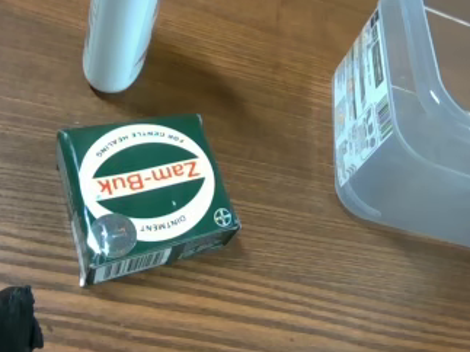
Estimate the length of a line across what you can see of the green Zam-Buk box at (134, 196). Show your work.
Actual size: about 6.2 cm
Edges: (69, 208), (222, 180)
Size in the image = sqrt((222 - 69)^2 + (208 - 180)^2) = 156 px
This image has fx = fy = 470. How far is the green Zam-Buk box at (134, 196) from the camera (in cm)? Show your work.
Distance from the camera = focal length * actual size / size in the image = 470 * 6.2 / 156 = 18.7 cm
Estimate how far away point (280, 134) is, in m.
0.274
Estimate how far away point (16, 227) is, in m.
0.192
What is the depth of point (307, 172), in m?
0.266
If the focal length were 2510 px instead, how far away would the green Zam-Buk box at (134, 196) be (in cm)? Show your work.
Distance from the camera = focal length * actual size / size in the image = 2510 * 6.2 / 156 = 99.8 cm
